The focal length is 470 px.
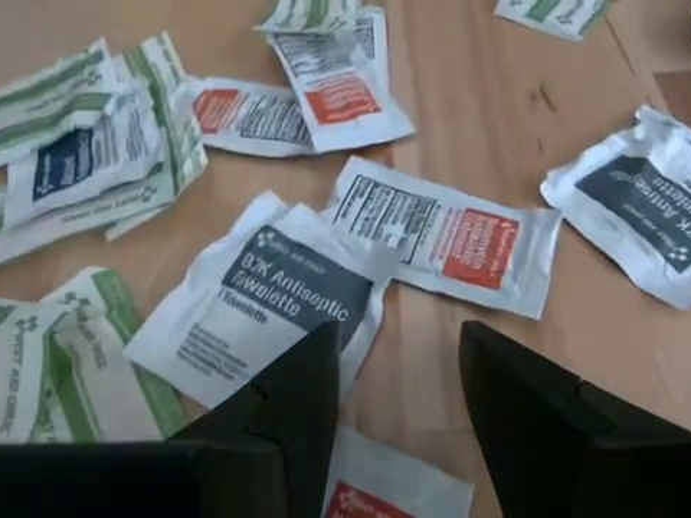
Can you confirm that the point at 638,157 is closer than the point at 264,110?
Yes

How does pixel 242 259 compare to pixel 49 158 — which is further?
pixel 49 158

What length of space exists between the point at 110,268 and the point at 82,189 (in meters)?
0.03

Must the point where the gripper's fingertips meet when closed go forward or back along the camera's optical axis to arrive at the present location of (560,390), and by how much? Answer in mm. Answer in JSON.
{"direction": "back", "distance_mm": 40}

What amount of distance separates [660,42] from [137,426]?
200mm

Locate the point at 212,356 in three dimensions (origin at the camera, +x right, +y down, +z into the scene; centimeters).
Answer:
(-3.2, 2.3, 11.4)

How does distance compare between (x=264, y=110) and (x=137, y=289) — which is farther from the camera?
(x=264, y=110)

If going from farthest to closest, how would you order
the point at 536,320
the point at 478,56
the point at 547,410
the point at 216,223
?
1. the point at 478,56
2. the point at 216,223
3. the point at 536,320
4. the point at 547,410

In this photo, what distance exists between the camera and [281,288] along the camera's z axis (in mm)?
121

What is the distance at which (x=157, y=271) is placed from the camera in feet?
0.42

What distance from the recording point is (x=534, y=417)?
0.07m

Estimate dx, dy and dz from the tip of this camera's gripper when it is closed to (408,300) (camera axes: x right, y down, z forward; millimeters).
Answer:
(2, -8, 9)

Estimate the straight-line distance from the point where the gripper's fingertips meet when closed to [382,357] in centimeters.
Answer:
0.8

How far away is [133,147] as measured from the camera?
0.475 feet

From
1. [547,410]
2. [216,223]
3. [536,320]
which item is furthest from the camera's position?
[216,223]

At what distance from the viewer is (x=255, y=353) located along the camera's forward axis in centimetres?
11.3

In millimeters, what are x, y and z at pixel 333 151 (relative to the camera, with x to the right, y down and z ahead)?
(-4, -33, 143)

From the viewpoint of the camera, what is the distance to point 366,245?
0.12 meters

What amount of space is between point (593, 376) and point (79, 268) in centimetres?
13.4

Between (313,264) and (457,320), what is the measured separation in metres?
0.04

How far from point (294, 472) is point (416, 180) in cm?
9.2

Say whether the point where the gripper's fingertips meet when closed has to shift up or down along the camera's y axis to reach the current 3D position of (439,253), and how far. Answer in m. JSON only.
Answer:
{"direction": "up", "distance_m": 0.020}

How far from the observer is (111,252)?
0.13 m

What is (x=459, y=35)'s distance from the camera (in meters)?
0.17

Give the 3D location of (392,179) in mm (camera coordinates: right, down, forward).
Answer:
(14, -23, 135)

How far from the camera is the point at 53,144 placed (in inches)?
5.91

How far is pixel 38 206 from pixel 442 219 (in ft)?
0.39
